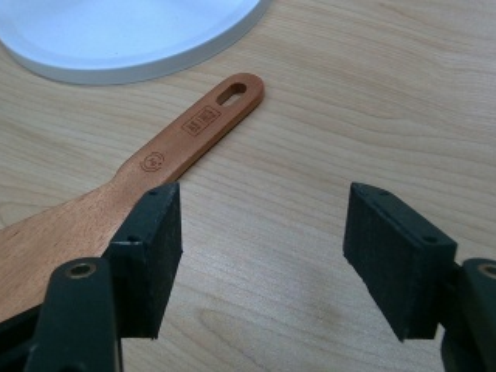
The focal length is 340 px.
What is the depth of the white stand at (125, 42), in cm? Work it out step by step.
True size ≈ 15.0 cm
Edges: (2, 42), (233, 42)
Size in pixels = 233 - 2 = 231 px
Distance = focal length * true size / size in pixels = 340 * 15.0 / 231 = 22.1 cm
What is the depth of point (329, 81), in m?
0.19
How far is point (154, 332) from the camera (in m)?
0.07
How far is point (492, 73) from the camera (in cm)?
18.7
